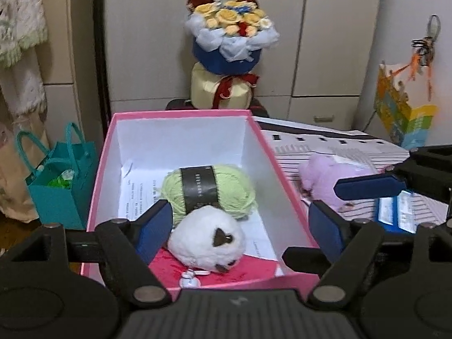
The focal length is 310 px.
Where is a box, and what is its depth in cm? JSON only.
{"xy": [146, 146], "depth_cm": 45.7}
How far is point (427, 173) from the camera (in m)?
0.172
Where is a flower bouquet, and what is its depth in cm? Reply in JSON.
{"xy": [230, 33], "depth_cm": 77.1}
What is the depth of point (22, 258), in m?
0.070
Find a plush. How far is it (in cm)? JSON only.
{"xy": [207, 240], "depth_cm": 29.8}
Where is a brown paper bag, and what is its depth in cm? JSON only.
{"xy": [3, 170], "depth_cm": 80.9}
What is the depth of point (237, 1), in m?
0.835
